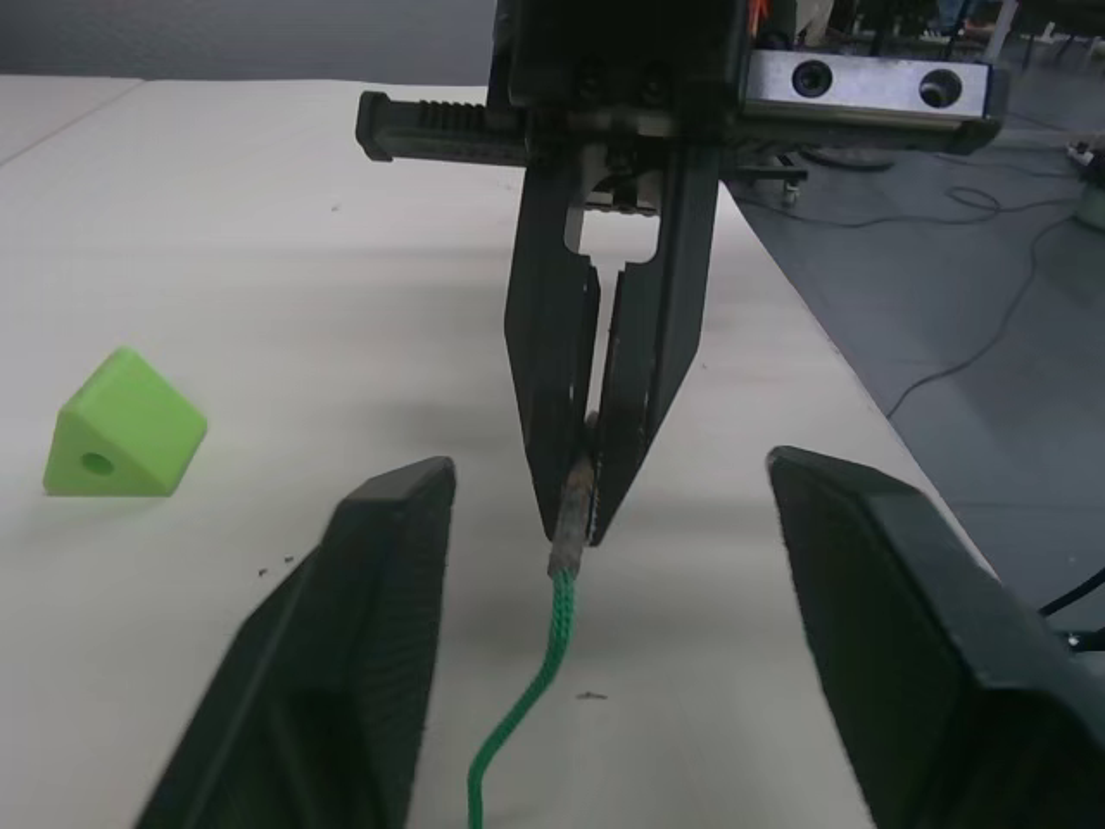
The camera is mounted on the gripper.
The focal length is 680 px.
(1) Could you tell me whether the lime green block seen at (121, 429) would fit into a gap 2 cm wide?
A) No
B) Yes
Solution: A
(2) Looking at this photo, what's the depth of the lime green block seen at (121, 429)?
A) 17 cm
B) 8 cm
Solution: A
